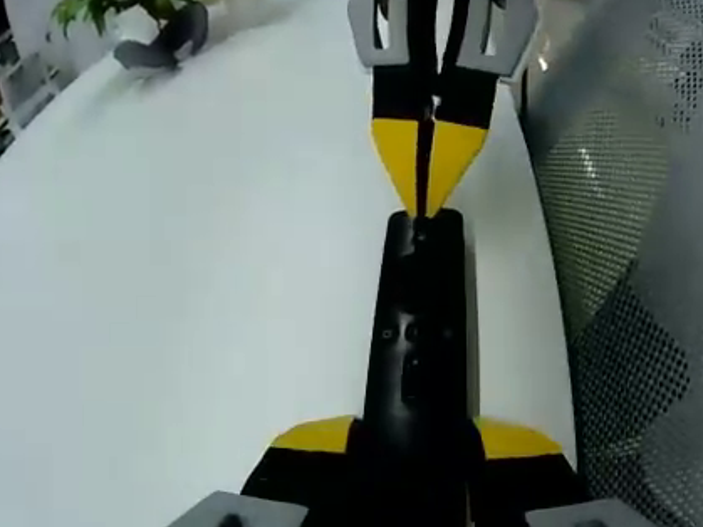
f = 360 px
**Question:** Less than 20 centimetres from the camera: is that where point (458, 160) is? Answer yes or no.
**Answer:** Yes.

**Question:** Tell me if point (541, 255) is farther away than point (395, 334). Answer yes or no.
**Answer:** Yes.

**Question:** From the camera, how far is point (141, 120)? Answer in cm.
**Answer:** About 35.1 centimetres.

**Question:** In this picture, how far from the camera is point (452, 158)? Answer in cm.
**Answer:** About 13.6 centimetres.

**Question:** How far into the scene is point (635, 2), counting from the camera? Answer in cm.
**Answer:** About 11.6 centimetres.

